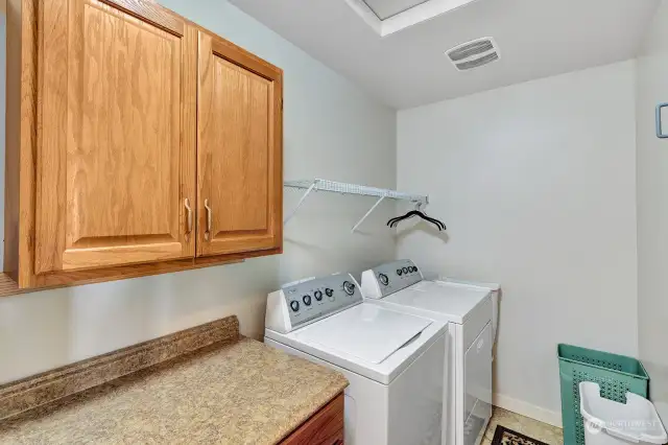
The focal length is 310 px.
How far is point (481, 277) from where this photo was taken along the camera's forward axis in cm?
246

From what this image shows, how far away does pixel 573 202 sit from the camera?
214cm

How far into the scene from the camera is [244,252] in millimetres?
1181

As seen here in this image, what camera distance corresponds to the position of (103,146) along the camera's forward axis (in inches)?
31.6

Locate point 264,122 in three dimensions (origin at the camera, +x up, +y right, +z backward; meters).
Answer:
(0.39, -0.27, -1.23)

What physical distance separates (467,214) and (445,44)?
130cm

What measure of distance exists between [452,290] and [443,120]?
144cm

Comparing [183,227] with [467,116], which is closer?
[183,227]

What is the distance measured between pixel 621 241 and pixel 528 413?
1.37 metres

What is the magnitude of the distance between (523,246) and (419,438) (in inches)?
63.2

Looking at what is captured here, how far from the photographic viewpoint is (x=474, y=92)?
248 centimetres

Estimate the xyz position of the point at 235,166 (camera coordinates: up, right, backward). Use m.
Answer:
(0.20, -0.35, -1.11)

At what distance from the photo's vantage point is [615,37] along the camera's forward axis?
5.66 feet

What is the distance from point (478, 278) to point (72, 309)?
98.4 inches

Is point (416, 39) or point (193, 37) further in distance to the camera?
point (416, 39)

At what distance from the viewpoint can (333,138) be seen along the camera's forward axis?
2.15 meters

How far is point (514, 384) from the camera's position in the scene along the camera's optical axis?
2.34 metres

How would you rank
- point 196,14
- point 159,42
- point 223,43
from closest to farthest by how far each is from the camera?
1. point 159,42
2. point 223,43
3. point 196,14

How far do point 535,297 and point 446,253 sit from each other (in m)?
0.70

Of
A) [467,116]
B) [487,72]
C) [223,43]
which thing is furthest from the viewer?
[467,116]

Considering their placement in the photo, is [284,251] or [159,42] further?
[284,251]

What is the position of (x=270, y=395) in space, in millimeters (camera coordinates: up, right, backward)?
(-559, -204, -1002)

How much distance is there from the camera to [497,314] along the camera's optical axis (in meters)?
2.33
